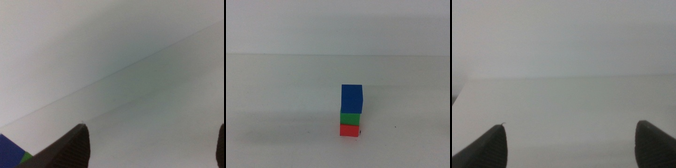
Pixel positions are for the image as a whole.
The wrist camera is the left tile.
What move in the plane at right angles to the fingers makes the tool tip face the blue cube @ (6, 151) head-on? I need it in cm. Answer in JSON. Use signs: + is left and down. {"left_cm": 20.8, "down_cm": 13.1}
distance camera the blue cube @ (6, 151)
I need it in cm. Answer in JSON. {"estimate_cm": 31.6}
